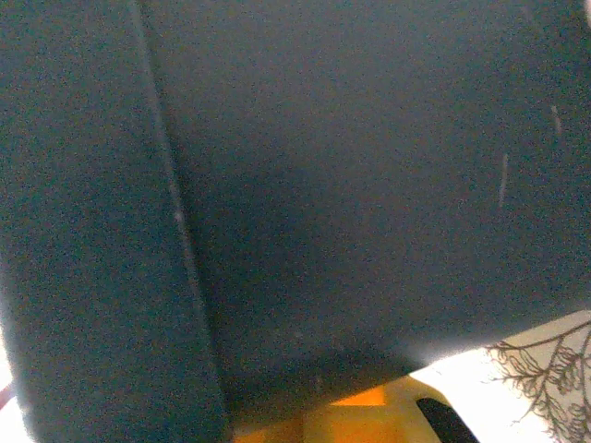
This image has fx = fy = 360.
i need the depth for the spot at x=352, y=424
58 mm.

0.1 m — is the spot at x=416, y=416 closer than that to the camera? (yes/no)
Yes.

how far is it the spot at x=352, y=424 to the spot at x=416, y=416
10 mm.

